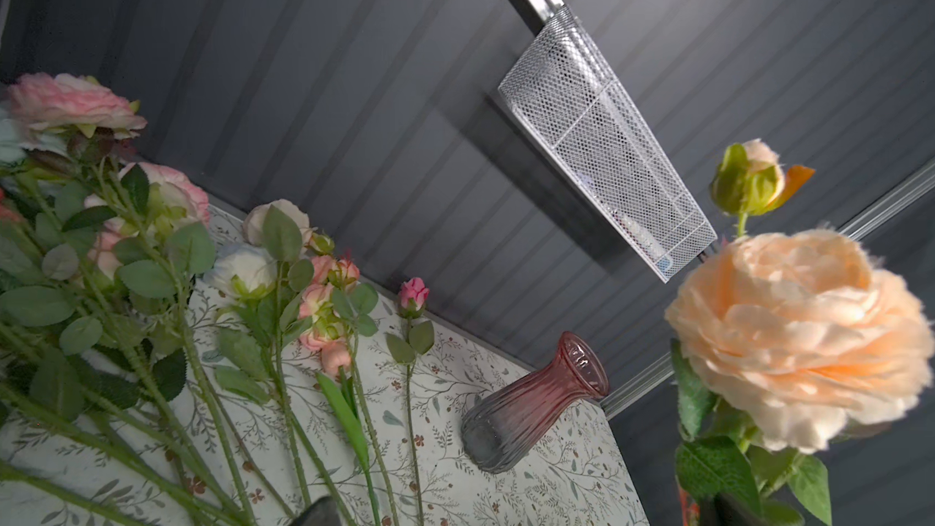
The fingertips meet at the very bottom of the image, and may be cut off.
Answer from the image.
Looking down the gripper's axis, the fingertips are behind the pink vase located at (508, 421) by 33.0cm.
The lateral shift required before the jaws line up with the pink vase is 1.4cm left.
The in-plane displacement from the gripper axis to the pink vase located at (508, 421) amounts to 1.4cm left and 27.8cm down.
